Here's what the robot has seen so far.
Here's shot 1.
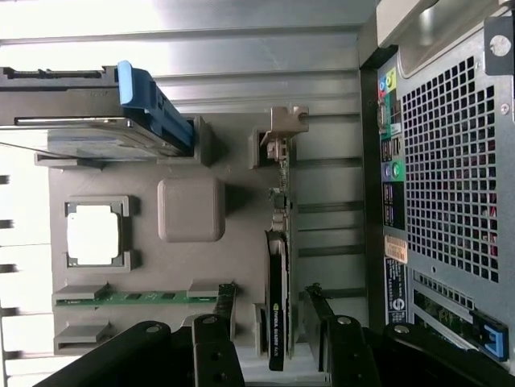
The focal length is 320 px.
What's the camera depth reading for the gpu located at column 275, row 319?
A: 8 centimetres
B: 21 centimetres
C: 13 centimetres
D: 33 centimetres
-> B
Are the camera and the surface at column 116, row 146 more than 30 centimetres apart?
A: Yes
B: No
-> B
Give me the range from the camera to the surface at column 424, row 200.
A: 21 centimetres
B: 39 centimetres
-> A
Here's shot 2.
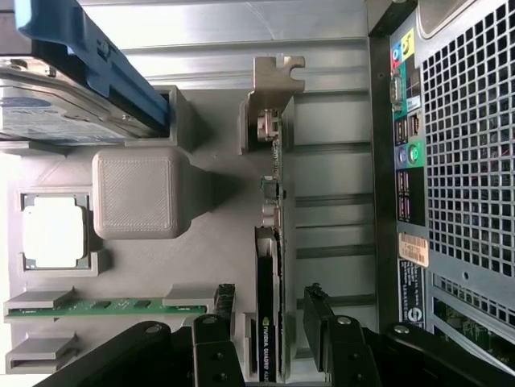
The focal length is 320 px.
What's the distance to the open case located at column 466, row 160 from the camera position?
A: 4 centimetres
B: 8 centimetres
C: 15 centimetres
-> C
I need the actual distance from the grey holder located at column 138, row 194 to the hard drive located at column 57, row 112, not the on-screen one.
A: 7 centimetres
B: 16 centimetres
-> A
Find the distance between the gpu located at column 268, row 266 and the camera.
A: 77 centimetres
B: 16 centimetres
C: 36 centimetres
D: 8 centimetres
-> B
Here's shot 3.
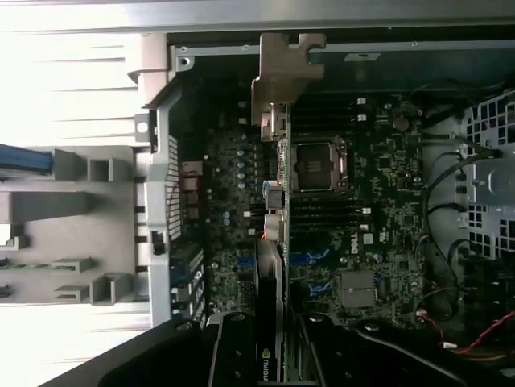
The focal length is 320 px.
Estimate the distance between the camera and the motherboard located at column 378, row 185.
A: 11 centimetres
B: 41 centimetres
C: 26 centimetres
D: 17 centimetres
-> B
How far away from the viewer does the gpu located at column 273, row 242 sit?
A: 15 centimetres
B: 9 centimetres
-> A
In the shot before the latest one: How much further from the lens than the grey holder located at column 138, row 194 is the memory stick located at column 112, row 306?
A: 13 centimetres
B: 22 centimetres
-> A
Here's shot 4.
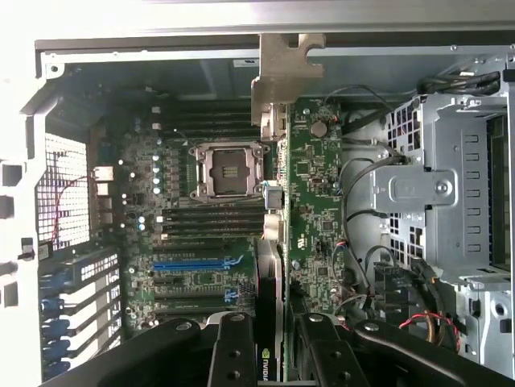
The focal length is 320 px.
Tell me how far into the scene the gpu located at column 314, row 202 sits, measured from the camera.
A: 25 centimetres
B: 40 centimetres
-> B
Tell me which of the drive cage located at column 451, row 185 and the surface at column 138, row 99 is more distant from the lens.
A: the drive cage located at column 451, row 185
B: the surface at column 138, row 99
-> B
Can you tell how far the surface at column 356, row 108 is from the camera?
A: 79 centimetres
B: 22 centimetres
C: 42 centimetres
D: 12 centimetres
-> C
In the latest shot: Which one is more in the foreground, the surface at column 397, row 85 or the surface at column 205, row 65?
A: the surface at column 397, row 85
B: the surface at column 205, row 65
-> B
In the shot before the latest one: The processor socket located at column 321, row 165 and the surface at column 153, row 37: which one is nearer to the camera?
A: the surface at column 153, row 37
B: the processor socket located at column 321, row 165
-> A
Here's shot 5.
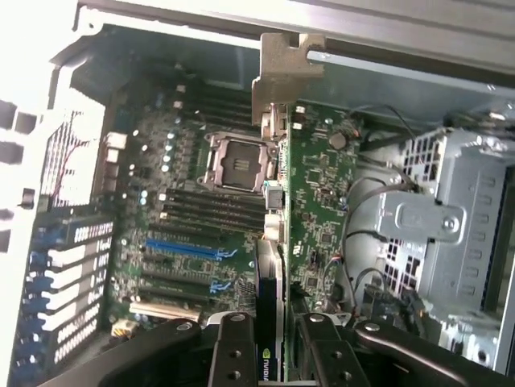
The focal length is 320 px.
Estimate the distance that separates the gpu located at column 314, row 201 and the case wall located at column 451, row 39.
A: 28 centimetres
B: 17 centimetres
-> A
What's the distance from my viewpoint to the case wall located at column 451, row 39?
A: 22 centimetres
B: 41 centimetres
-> B
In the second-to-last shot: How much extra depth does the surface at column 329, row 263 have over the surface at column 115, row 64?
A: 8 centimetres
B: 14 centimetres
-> B
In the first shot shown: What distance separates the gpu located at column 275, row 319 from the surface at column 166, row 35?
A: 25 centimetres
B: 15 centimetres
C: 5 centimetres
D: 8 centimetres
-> A
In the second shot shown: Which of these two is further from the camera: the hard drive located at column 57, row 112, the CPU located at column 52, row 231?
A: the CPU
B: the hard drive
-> A
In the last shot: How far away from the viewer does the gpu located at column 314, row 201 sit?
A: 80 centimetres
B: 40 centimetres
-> B
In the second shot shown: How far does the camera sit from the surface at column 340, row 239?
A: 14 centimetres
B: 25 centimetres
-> B
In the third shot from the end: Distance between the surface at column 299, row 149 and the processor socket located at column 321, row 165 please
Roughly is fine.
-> 3 centimetres.
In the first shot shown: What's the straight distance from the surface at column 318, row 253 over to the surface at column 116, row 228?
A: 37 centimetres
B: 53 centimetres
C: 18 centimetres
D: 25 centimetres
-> C
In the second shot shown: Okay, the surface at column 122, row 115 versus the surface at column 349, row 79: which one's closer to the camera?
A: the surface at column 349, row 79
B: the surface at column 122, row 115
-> B
